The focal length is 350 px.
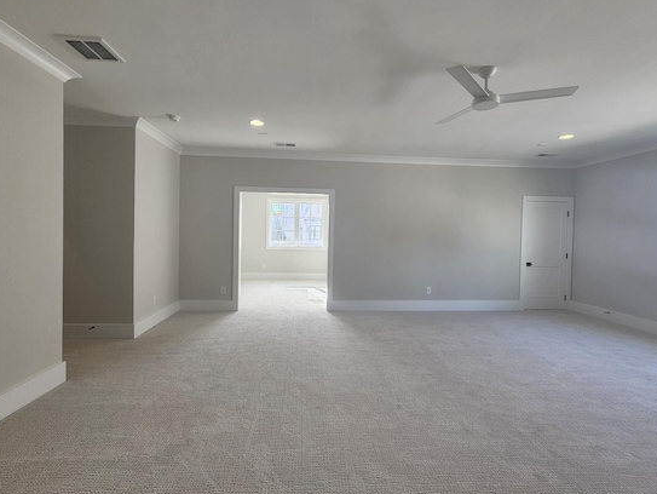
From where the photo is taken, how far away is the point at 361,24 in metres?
2.05

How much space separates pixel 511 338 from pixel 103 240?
5.18 metres

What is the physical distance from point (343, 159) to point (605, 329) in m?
4.64

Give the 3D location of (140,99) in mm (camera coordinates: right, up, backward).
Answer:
(-1856, 1459, -3458)

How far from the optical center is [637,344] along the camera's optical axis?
4.26m

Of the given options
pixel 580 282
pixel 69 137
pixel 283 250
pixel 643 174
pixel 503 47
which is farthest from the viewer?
pixel 283 250

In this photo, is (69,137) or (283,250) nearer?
(69,137)

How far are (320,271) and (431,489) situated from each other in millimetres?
8139

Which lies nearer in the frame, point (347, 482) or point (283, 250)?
point (347, 482)

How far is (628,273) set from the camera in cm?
516

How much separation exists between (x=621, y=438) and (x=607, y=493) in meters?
0.67

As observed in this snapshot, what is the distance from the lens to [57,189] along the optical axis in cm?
291

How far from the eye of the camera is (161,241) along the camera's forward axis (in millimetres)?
5016

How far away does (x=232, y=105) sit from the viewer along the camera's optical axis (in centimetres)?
353

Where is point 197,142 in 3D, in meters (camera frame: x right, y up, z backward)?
(-1.95, 1.57, -5.21)

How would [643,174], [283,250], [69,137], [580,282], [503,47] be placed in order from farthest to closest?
1. [283,250]
2. [580,282]
3. [643,174]
4. [69,137]
5. [503,47]

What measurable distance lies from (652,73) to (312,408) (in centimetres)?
359

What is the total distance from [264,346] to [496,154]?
4.60m

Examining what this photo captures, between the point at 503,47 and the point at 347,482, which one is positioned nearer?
the point at 347,482

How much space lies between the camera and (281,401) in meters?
2.75

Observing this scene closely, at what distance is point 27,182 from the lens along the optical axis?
2586 mm

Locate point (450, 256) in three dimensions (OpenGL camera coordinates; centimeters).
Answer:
(214, -15, -607)

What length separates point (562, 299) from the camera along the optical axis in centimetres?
627
